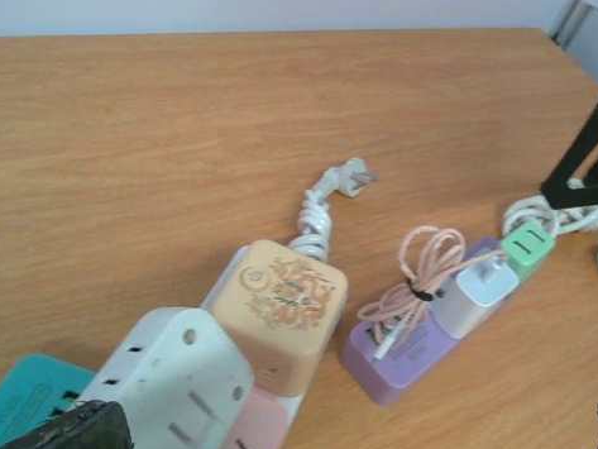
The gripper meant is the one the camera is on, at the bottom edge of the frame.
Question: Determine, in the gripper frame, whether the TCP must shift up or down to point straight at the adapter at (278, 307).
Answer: down

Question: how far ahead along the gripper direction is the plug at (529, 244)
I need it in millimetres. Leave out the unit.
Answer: 230

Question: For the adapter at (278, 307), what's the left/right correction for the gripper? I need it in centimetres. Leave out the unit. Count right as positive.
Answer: -4.0

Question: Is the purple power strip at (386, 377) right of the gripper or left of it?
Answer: right

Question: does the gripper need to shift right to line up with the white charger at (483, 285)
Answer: yes

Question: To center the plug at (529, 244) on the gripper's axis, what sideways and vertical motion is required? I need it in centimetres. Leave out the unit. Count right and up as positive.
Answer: 11.1, -6.4

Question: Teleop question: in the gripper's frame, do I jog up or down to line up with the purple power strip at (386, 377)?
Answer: down

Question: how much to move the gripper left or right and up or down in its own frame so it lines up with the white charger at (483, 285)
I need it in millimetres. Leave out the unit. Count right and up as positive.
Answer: 75, -76

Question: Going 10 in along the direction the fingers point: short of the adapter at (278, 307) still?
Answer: no

